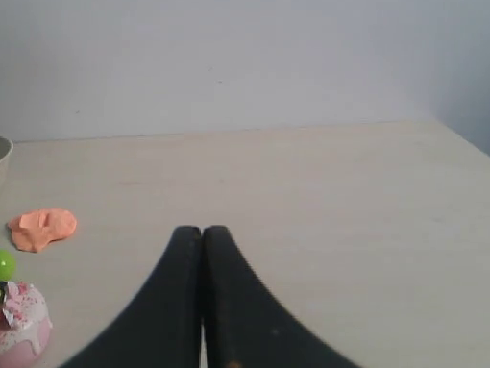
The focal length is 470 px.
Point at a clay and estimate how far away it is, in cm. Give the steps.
Pixel: (36, 229)
Opposite edges: (13, 241), (70, 213)
Span in the image = sqrt((70 - 13)^2 + (241 - 213)^2) = 64 px
Actual span: about 6.2 cm
Depth = focal length * actual span / span in the image = 470 * 6.2 / 64 = 45.5 cm
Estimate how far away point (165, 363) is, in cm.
6.3
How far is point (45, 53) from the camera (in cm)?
64.5
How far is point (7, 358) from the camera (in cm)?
32.4
